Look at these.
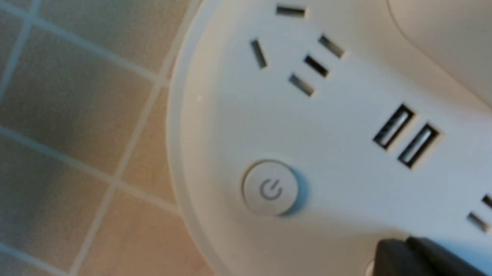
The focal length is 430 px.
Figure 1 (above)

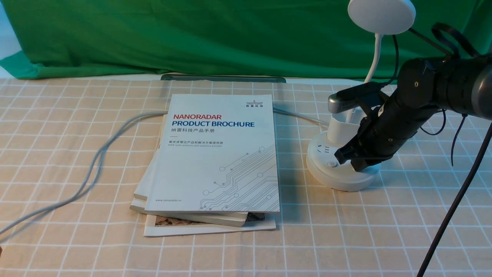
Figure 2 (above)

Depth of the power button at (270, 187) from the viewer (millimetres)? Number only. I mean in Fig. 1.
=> 119
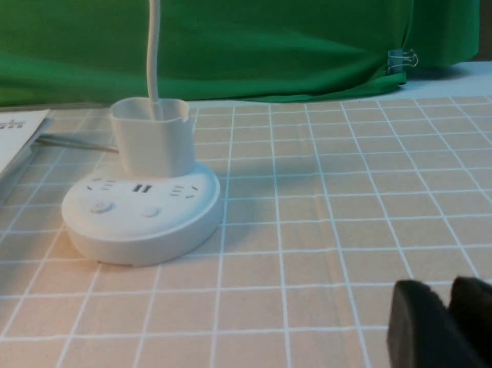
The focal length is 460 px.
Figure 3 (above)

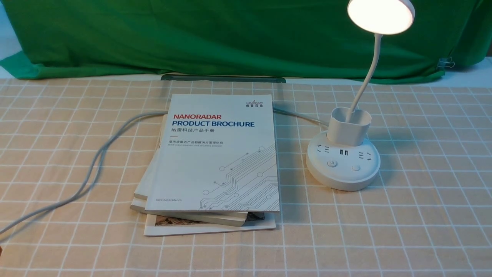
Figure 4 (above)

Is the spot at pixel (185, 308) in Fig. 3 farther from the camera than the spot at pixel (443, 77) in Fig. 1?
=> yes
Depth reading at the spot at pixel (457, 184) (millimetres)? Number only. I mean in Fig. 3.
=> 446
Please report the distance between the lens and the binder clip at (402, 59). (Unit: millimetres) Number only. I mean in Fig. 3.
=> 616
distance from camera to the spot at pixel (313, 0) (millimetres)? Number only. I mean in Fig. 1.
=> 116
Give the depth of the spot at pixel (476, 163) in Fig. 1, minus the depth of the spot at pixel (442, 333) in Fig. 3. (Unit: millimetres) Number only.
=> 31
